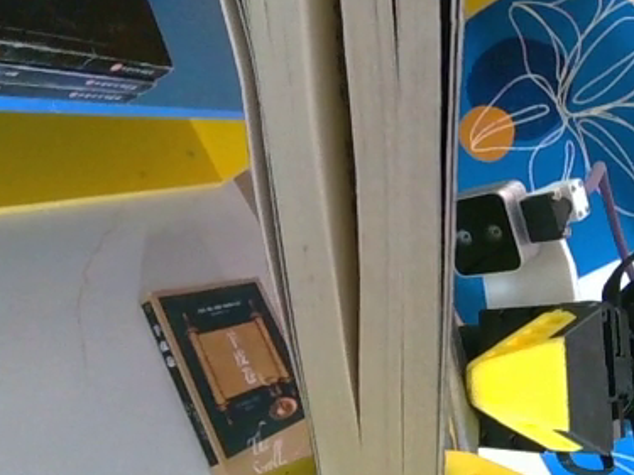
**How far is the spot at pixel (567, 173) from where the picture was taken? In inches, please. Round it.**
About 27 in.

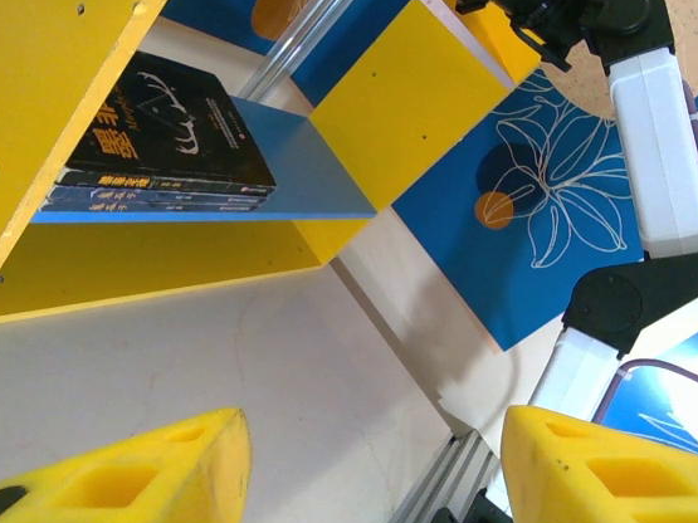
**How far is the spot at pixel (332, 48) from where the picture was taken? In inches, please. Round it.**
About 34 in.

